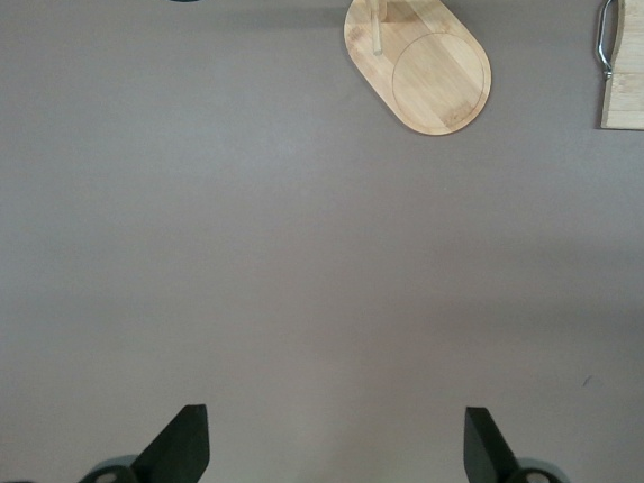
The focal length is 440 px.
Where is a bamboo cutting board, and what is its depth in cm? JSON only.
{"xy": [431, 74], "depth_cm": 57.2}
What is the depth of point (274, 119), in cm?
60.5
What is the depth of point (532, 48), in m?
0.566
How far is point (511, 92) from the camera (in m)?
0.577
